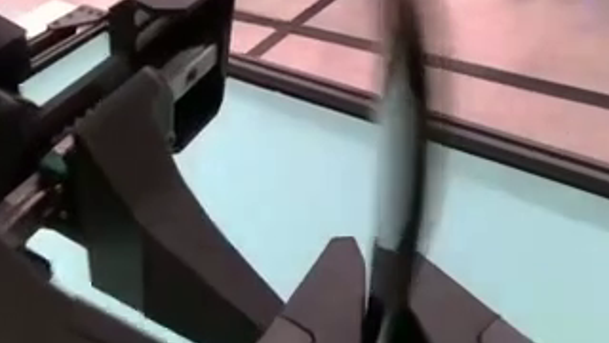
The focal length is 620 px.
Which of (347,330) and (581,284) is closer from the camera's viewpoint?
(347,330)

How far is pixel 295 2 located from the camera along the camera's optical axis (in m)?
2.77

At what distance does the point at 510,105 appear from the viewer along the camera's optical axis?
6.419ft

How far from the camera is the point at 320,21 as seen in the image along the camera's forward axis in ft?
8.48

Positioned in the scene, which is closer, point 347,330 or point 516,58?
point 347,330

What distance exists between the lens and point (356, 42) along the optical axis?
240.7cm

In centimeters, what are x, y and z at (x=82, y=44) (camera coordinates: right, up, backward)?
(-26.5, 15.2, -74.4)

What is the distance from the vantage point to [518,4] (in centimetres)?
243.4

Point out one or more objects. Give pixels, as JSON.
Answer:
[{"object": "slim black metal fork", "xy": [400, 111]}]

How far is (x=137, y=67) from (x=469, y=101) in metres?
1.94

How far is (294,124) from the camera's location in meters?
0.58

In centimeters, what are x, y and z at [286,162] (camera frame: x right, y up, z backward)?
(-1.5, 0.8, -53.6)

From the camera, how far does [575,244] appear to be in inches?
16.33

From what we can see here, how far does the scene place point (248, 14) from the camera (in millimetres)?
2777

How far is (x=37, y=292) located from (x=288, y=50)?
2.38 metres

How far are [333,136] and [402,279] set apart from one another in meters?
0.47

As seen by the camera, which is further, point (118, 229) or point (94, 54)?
point (94, 54)
